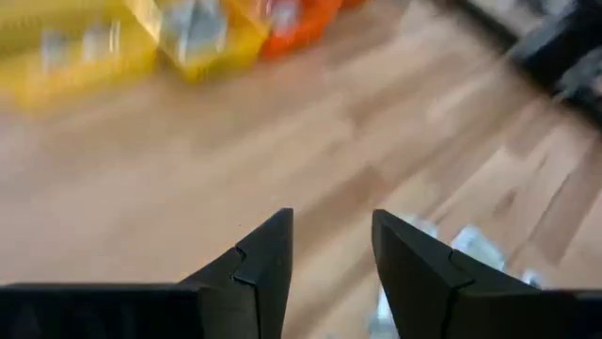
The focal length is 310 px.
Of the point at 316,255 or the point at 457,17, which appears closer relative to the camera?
the point at 316,255

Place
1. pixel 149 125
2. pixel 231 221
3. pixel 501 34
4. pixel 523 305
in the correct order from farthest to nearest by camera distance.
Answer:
1. pixel 501 34
2. pixel 149 125
3. pixel 231 221
4. pixel 523 305

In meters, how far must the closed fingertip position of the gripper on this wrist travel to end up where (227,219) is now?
0.19

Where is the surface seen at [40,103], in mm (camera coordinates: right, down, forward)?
(-246, -65, 283)

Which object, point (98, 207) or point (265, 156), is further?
point (265, 156)

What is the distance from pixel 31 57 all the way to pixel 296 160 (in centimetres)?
29.0

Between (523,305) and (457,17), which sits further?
(457,17)

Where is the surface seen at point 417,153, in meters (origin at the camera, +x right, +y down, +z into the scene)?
(0.142, -0.024, 0.379)

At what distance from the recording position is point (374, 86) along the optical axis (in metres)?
0.42

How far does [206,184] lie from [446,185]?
0.901ft

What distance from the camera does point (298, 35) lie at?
0.38 meters

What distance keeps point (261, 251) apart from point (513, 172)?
43.8 cm

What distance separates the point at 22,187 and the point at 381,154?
35.1 cm

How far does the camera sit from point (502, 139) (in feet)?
1.40

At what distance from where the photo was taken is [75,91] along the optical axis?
0.29 meters

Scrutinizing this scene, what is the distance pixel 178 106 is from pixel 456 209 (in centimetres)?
33.4

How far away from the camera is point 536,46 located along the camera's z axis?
51.1 centimetres

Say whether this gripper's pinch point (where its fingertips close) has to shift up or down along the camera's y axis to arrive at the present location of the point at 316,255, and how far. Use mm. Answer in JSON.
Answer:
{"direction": "down", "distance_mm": 59}

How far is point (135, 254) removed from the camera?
25.2cm

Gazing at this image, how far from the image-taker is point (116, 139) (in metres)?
0.30

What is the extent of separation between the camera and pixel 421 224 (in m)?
0.33

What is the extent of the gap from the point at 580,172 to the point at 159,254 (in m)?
0.55

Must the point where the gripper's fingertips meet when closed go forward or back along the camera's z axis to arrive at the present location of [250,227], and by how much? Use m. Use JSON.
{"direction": "forward", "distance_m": 0.176}

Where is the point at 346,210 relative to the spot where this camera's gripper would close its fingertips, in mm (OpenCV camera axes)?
(35, 21, 207)

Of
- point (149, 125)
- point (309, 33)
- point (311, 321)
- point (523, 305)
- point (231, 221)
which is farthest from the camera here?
point (309, 33)

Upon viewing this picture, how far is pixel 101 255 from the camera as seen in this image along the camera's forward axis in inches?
9.65

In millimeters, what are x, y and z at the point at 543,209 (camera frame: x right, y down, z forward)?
(304, 47, 381)
